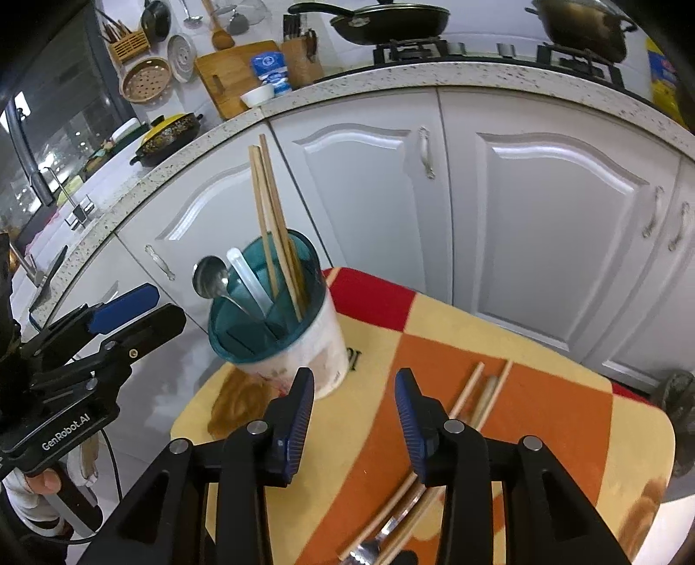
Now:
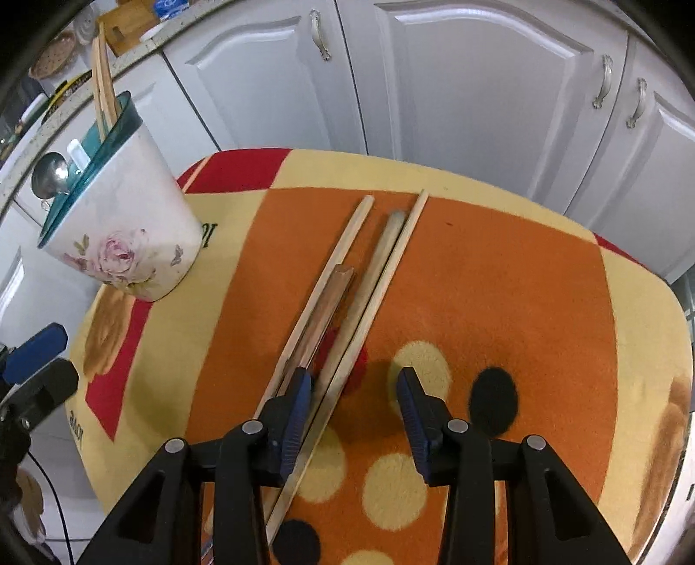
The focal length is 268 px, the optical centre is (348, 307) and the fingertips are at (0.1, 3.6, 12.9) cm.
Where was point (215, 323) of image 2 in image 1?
[364, 440]
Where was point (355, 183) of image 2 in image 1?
[466, 344]
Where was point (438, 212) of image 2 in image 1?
[516, 376]
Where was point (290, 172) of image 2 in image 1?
[418, 320]
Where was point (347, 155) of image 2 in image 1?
[458, 313]
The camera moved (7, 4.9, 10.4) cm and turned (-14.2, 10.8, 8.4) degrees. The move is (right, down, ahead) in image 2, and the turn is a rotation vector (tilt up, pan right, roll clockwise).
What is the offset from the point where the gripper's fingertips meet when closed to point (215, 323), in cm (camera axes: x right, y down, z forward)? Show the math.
Same point in image 1: (364, 440)
Lens distortion: too large to triangulate
Depth ≈ 16.2 cm
Right of the camera ≈ -8.8 cm
Down from the camera ≈ 1.0 cm
From the fingertips = (right, down, depth) - fingertips = (-8.8, 1.0, 16.2) - (0.1, 3.6, 12.9) = (-8.9, -2.6, 3.3) cm
Would the fingertips close on that exact spot? no
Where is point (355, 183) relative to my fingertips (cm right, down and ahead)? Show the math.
Same point in image 1: (466, 344)
Lens distortion: too large to triangulate
Depth ≈ 18.7 cm
Right of the camera ≈ 0.5 cm
Down from the camera ≈ -9.4 cm
From the fingertips = (right, down, depth) - fingertips = (0.5, -9.4, 18.7) - (0.1, 3.6, 12.9) = (0.4, -13.0, 5.8) cm
Would the fingertips close on that exact spot? no
